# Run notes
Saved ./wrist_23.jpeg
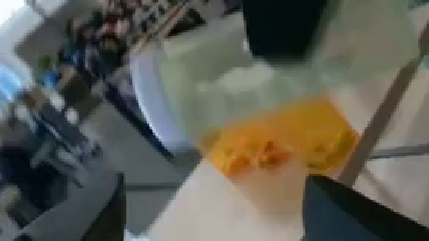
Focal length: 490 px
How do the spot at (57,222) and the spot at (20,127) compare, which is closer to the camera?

the spot at (57,222)

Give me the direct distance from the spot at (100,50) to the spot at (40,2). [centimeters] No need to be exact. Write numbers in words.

eighty-five centimetres

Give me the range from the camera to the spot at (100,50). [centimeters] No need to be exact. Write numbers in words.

three hundred seventy-nine centimetres

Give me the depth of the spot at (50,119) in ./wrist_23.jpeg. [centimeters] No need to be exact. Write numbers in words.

four hundred five centimetres

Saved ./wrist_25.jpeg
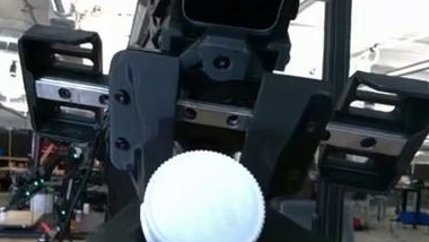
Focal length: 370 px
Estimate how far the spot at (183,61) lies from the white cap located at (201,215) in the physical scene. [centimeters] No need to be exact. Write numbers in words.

ten centimetres

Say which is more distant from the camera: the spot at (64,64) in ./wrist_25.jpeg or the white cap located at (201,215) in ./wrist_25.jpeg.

the spot at (64,64) in ./wrist_25.jpeg

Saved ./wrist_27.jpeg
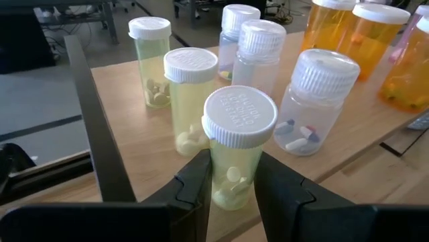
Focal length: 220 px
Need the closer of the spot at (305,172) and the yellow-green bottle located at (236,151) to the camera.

the yellow-green bottle located at (236,151)

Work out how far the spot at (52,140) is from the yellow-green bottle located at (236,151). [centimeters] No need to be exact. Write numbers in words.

one hundred eighty centimetres

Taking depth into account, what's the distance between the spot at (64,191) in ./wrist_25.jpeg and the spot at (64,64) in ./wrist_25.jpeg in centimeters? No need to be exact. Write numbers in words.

one hundred eighty-three centimetres

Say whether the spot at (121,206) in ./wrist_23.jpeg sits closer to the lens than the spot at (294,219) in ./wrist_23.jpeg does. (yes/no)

yes

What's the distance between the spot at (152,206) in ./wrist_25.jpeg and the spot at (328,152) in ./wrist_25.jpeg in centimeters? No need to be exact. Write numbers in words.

twelve centimetres

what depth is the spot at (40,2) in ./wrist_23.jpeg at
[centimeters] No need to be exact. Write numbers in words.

four hundred thirteen centimetres

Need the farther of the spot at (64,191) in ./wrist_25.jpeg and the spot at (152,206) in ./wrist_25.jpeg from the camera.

the spot at (64,191) in ./wrist_25.jpeg

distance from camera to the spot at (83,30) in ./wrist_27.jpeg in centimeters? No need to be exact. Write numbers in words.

two hundred fifty-four centimetres

